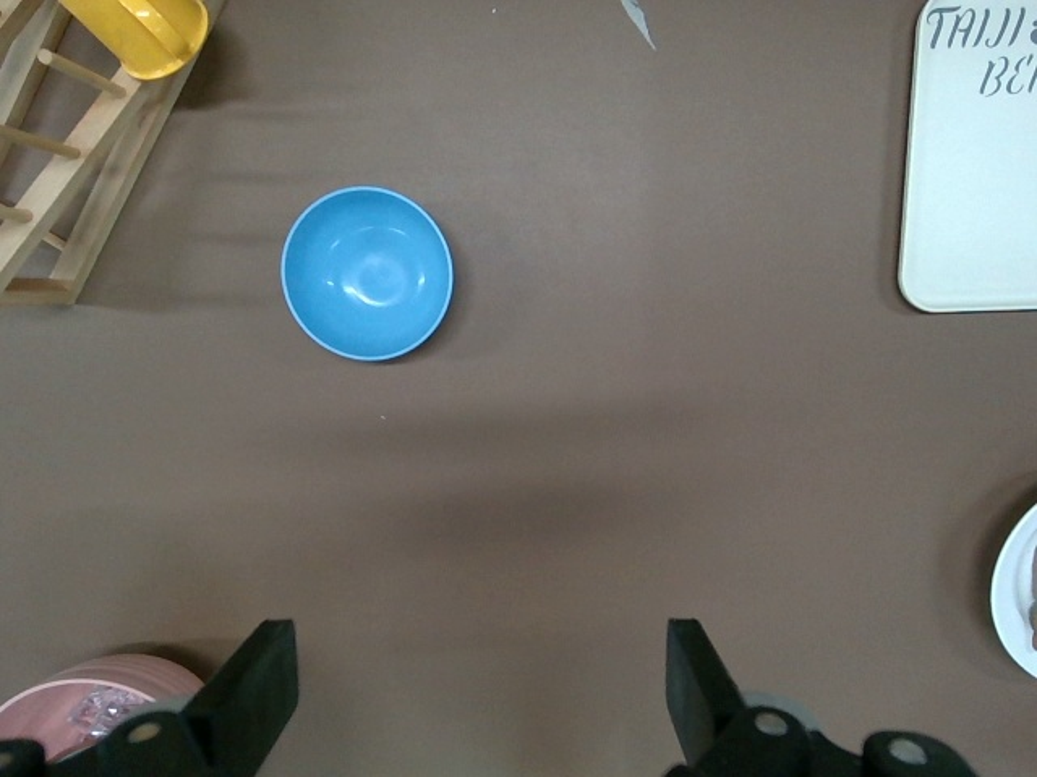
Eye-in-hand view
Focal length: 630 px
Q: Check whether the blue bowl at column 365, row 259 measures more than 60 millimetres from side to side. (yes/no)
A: yes
